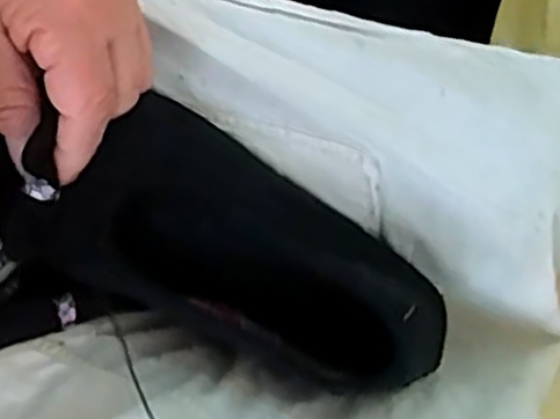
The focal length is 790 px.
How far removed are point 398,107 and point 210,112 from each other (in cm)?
8.6

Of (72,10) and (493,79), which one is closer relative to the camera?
(72,10)

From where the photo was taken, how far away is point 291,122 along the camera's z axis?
0.366 m

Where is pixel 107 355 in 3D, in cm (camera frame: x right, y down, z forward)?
(-7.9, 6.8, 36.1)

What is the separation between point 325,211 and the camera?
364 mm

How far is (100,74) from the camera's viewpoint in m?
0.299

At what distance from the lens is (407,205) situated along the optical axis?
36.6 centimetres

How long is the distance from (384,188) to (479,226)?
46mm

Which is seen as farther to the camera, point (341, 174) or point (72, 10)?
point (341, 174)

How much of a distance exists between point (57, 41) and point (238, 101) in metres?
0.103

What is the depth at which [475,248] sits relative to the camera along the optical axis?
0.371 meters

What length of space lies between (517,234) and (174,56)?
17.7 cm

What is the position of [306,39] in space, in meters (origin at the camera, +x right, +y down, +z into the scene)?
(0.012, -0.080, 0.377)

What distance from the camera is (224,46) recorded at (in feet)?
1.203

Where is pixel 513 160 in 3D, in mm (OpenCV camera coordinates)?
(104, -22, 362)

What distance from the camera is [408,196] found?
36.5 cm

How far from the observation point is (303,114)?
0.365m

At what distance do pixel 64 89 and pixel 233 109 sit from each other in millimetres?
95

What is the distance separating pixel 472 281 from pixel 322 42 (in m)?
0.135

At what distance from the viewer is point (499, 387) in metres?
0.383

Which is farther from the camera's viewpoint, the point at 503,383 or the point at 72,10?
the point at 503,383
